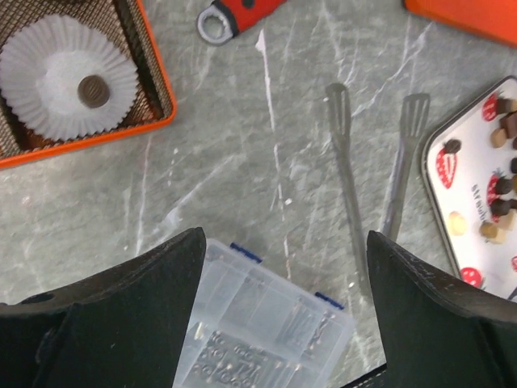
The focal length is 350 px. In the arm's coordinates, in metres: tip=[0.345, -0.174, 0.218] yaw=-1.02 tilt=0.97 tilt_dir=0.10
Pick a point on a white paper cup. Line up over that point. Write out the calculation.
White paper cup: pixel (45, 61)
Spot straight below the gripper: (175, 204)
Error right in the picture ≈ -0.095 m
Error up in the picture ≈ 0.109 m
Picture right, in the arm's axes = (cos(yaw), sin(yaw)) = (cos(-1.02), sin(-1.02)) = (0.523, -0.852)
Picture up, in the arm's axes = (-sin(yaw), cos(yaw)) = (0.852, 0.523)
Move = error right × picture right + error up × picture up = -0.095 × (0.523, -0.852) + 0.109 × (0.852, 0.523) = (0.043, 0.138) m
New position = tip + move = (0.345, -0.174) + (0.043, 0.138) = (0.388, -0.036) m
Length of the move = √(0.043² + 0.138²) = 0.145 m
Already lined up (within 0.02 m)? 0.145 ≥ 0.02, so no
